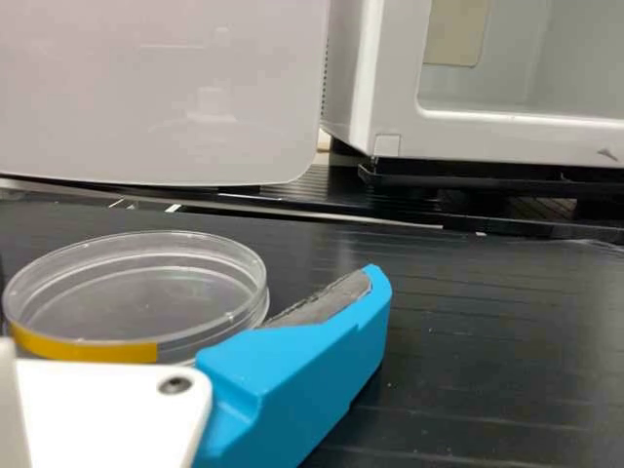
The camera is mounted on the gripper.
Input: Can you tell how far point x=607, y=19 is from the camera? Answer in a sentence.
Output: The z-distance from the camera to point x=607, y=19 is 45.2 cm.
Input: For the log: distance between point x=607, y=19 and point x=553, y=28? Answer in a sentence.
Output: The real-world distance between point x=607, y=19 and point x=553, y=28 is approximately 8.2 cm.
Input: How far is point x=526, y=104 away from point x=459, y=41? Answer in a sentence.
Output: Between point x=526, y=104 and point x=459, y=41, the distance is 12.0 cm.
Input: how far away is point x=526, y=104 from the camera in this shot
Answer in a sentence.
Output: From the lens, point x=526, y=104 is about 57.0 cm away.
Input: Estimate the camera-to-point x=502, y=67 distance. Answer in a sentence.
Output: Looking through the camera, point x=502, y=67 is about 56.0 cm away.
